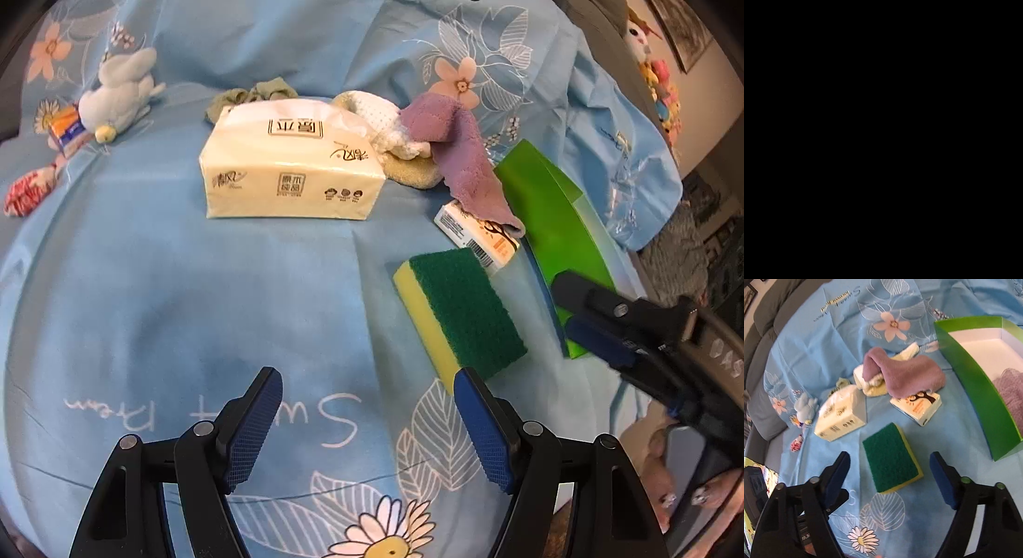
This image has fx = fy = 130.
the surface at [909, 452] depth (from camera) ... 175 mm.
the surface at [881, 494] behind the green box at [972, 382] (depth) ... 38 mm.
distance camera to the purple cloth at [908, 375] ... 219 mm.
the sponge at [892, 458]-the cream cloth at [869, 382] closer to camera ... The sponge.
camera proximity the small pack at [918, 408] vs the surface at [838, 348] ... The small pack at [918, 408].
